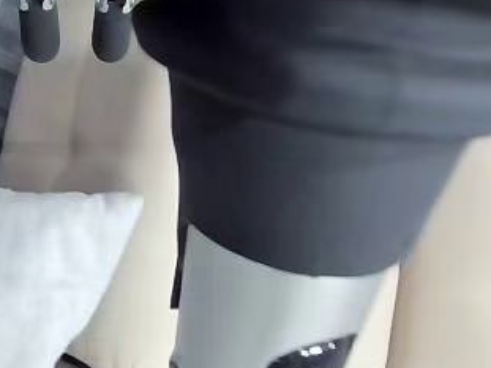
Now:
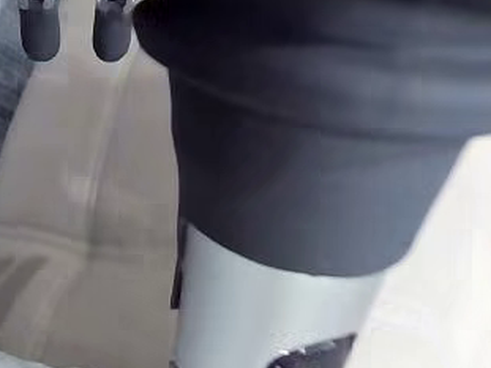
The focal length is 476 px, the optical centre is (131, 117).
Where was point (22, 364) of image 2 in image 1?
[39, 196]
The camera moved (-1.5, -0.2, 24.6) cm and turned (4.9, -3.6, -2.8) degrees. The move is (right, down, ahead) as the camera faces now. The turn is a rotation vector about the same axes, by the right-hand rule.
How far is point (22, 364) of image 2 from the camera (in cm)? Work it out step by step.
Same point in image 1: (39, 196)
Lens distortion: small
Without the rotation = (39, 196) rotated by (-4.9, 3.6, 2.8) degrees = (64, 234)
Shift in y = 234 - 364 = -130 px
Pixels from centre = 234 - 117 = 117 px
Depth = (focal length × move down - pixels from centre × move ahead) / shift = (476 × (-0.2) - 117 × 24.6) / (-130) = (-95.2 - 2878.2) / (-130) = -2973.4 / (-130) = 22.9 cm
